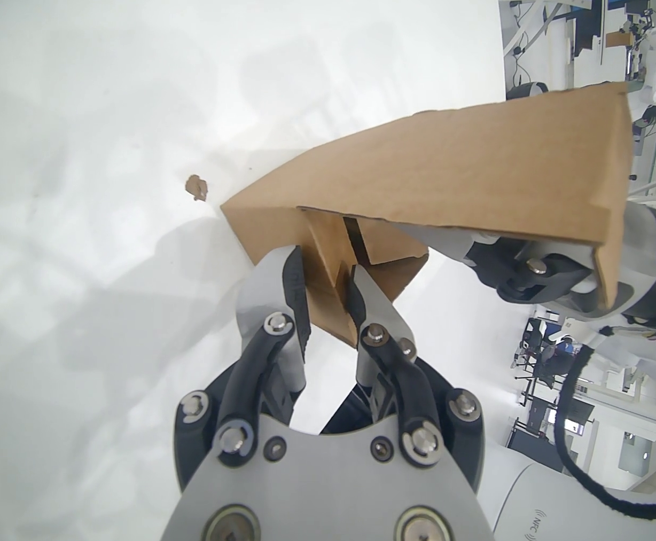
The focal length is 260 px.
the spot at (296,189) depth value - 12.0 cm
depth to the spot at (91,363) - 11.8 cm
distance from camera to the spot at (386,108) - 23.3 cm
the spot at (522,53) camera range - 201.9 cm
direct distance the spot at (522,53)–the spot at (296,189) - 316.5 cm
